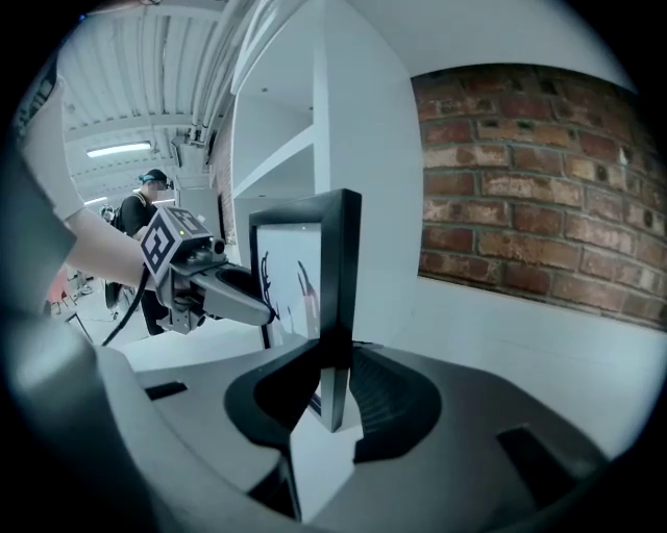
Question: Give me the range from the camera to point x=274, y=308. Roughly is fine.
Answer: roughly 15 centimeters

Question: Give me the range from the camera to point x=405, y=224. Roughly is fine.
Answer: roughly 19 centimeters

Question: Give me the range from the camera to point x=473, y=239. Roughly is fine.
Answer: roughly 25 centimeters

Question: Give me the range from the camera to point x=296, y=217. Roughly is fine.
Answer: roughly 11 centimeters

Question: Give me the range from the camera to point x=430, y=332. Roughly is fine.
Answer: roughly 25 centimeters

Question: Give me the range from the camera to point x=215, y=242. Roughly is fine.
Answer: roughly 18 centimeters

